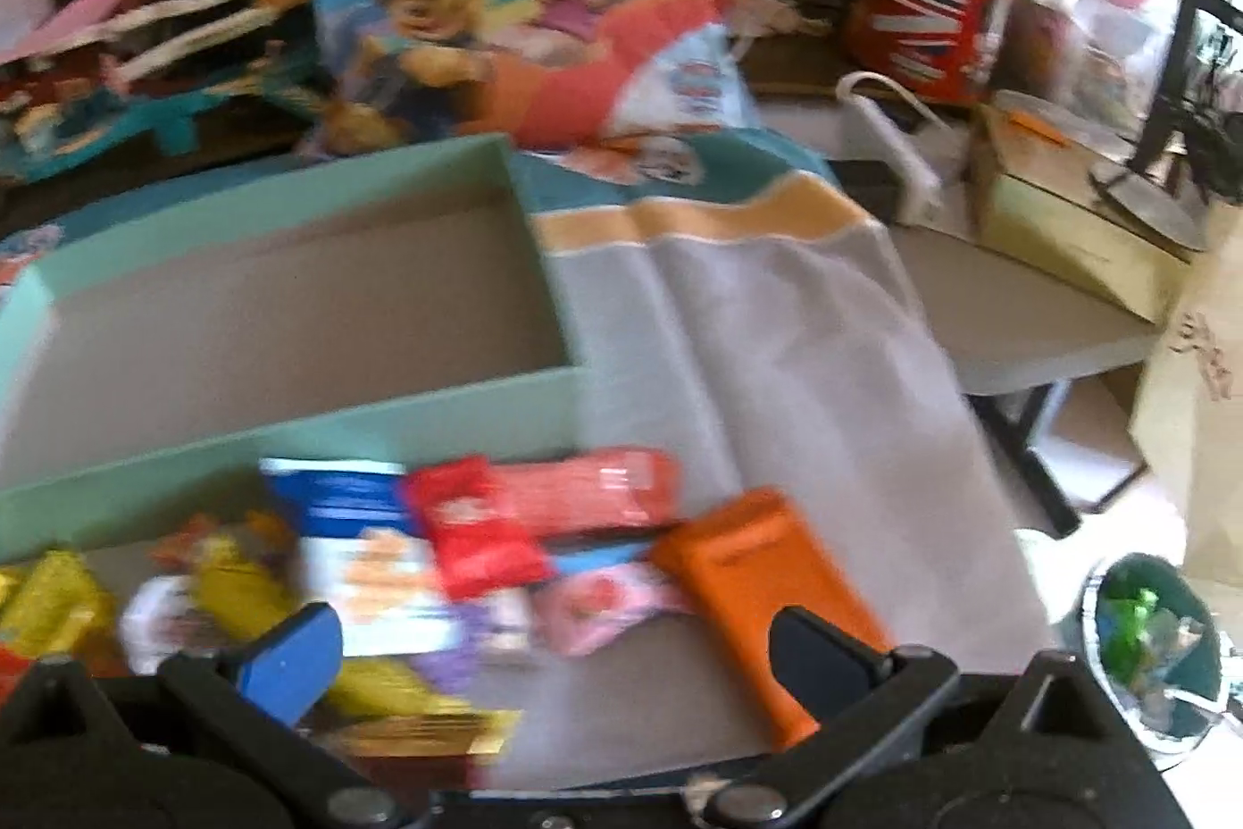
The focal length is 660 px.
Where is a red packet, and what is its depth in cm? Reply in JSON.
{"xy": [486, 551], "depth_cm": 23.4}
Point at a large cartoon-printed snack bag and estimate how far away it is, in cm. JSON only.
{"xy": [546, 3], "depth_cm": 47.8}
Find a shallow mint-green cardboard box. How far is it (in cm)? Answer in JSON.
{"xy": [367, 309], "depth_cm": 37.6}
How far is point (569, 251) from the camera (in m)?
0.414
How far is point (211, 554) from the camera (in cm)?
22.5
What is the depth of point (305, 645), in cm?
10.7
